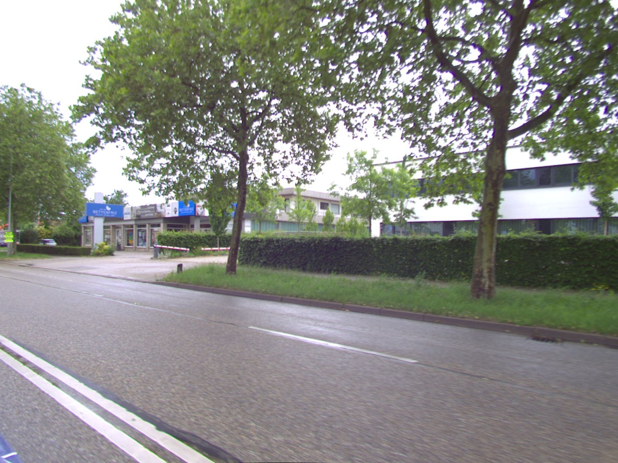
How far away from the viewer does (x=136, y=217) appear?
43.6 meters

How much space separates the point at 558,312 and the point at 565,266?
535 cm

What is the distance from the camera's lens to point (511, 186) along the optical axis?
89.0ft

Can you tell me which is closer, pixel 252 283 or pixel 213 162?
pixel 252 283

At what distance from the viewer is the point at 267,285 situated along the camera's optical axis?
11979mm

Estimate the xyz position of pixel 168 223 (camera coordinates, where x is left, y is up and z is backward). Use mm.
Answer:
(15252, 848, -40842)

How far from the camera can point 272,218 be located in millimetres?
34274

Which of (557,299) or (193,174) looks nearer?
(557,299)

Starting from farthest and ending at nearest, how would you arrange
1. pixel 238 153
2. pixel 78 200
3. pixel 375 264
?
pixel 78 200, pixel 238 153, pixel 375 264

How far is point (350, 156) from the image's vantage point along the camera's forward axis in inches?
803

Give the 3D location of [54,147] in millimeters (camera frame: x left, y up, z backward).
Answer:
(21285, 6809, -30790)

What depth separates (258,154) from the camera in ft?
63.3

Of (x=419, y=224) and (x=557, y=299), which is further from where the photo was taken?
(x=419, y=224)

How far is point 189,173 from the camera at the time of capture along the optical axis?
1706cm

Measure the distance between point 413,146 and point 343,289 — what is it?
4.20 m

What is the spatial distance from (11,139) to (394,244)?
31.7 m

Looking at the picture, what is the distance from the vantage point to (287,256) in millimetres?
18623

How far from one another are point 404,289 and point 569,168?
20.9m

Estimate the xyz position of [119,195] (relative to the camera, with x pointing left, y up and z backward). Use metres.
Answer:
(29.98, 5.60, -59.05)

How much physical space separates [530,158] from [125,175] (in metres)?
24.9

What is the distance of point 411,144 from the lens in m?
12.8

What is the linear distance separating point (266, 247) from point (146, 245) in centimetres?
2803

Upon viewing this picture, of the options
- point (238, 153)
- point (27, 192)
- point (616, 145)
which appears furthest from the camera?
point (27, 192)
